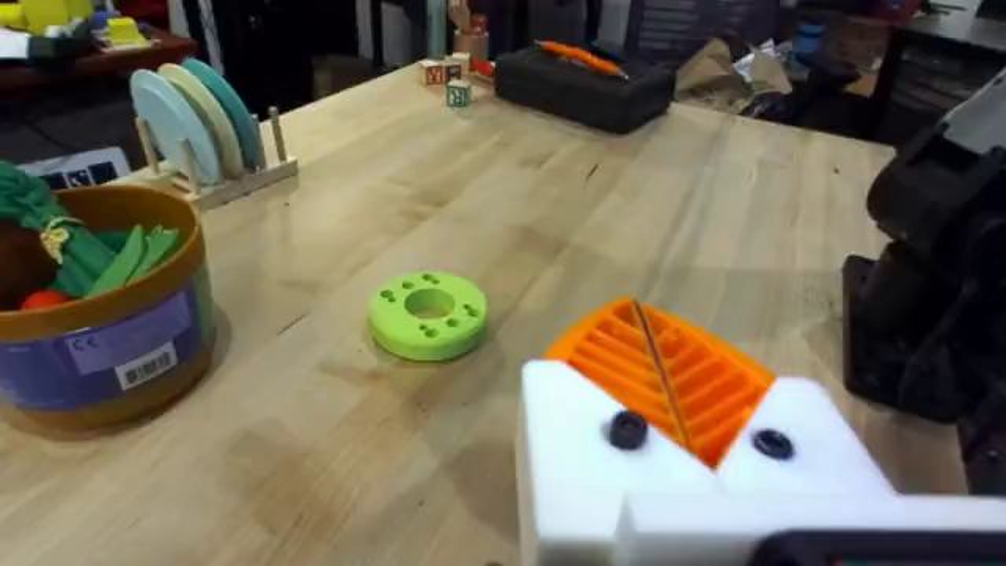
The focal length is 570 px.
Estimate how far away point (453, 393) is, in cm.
38.2
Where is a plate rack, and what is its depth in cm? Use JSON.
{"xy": [236, 187], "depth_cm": 57.9}
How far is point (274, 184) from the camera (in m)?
0.61
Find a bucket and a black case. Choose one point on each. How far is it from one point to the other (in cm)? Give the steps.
Bucket: at (95, 321), depth: about 29.1 cm
Black case: at (582, 79), depth: about 79.0 cm
Gap across the image: about 44.3 cm
Depth gap = 79.0 - 29.1 = 49.9 cm
Distance = sqrt(gap across the image^2 + depth gap^2) = sqrt(44.3^2 + 49.9^2) = 66.7 cm
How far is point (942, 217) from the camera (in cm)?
34.2
